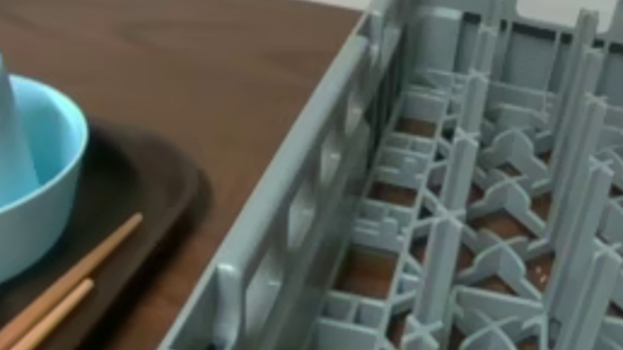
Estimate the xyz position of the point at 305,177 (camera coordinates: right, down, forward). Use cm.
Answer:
(-0.1, 0.1, 26.4)

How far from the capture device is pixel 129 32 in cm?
54.9

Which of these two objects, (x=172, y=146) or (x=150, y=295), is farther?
(x=172, y=146)

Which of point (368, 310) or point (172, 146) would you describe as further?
point (172, 146)

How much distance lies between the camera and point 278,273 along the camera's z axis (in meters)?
0.247

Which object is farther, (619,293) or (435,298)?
(619,293)

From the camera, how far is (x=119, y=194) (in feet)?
1.252

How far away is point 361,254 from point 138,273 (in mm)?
96

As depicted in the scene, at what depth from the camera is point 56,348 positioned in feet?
1.018

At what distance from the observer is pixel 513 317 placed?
0.316m

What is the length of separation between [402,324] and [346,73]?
106mm

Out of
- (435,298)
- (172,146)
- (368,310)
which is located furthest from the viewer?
(172,146)

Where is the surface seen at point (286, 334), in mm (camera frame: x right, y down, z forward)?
(-7, 53, 270)

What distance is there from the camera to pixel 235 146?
44.3cm

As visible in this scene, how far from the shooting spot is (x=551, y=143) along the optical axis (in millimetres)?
440

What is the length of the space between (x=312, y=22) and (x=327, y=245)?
30.1cm

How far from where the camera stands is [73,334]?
0.315 meters

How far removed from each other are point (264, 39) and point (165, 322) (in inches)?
10.73

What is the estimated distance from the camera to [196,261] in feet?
1.180

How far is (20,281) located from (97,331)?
1.58 inches

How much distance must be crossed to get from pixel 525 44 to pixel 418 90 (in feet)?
0.224

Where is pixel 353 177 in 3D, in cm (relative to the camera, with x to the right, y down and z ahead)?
(2.0, 0.1, 34.7)

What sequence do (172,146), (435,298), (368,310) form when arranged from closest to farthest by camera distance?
(435,298) → (368,310) → (172,146)
